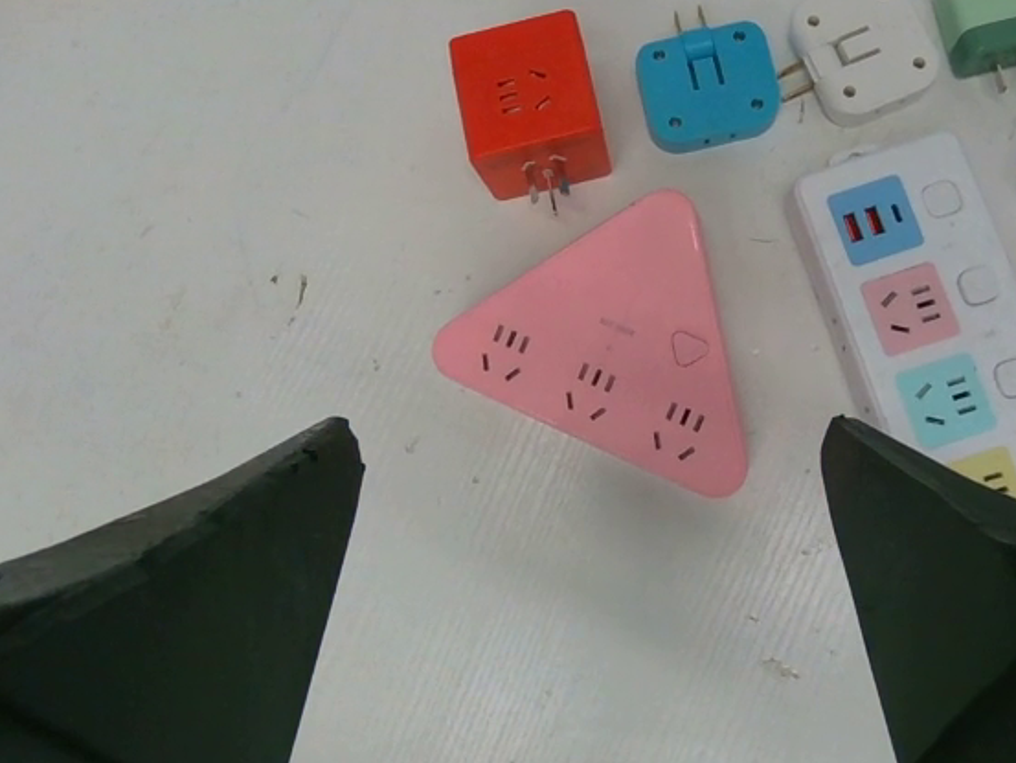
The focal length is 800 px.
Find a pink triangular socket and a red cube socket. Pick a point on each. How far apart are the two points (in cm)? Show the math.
Pink triangular socket: pixel (590, 346), depth ≈ 34.6 cm
Red cube socket: pixel (520, 61), depth ≈ 34.4 cm
Difference across the image ≈ 12.7 cm
Depth difference = 34.6 - 34.4 = 0.2 cm
Distance = √(difference across the image² + depth difference²) = √(12.7² + 0.2²) = 12.7 cm
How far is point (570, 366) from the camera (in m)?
0.348
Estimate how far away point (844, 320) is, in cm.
34.5
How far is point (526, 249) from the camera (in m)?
0.393
